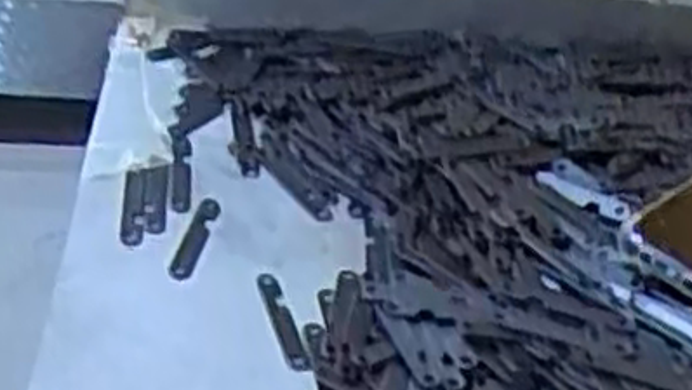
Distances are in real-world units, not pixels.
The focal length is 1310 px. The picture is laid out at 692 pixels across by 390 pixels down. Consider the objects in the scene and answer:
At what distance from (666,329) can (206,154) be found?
210mm

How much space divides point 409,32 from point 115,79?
0.487 feet

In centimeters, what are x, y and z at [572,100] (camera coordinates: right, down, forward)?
(10.2, -4.3, 59.7)

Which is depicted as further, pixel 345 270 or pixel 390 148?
pixel 390 148

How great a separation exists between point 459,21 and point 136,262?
0.770 feet

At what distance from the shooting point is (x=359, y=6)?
25.61 inches

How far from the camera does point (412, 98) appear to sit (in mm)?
604

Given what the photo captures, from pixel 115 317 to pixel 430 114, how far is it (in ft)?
0.62

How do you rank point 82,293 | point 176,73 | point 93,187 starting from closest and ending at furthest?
point 82,293
point 93,187
point 176,73

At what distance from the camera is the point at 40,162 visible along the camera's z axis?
6.166ft

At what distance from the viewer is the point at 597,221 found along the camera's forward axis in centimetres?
53.0

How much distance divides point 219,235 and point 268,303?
0.04 meters

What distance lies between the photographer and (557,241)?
52.7 centimetres

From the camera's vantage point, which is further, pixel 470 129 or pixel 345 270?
pixel 470 129

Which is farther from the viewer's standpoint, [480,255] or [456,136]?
[456,136]

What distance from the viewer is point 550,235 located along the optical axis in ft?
1.73

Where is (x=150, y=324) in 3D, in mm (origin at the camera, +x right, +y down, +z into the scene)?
(-71, 47, 467)

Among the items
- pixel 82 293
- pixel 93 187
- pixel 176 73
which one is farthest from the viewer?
pixel 176 73

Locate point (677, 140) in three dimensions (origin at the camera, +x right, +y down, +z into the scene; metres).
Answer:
(0.138, -0.023, 0.558)

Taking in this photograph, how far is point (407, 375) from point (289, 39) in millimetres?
237

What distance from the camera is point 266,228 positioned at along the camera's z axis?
0.53 meters

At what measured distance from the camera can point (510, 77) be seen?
2.007 feet

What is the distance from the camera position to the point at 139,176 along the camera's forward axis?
0.54 metres
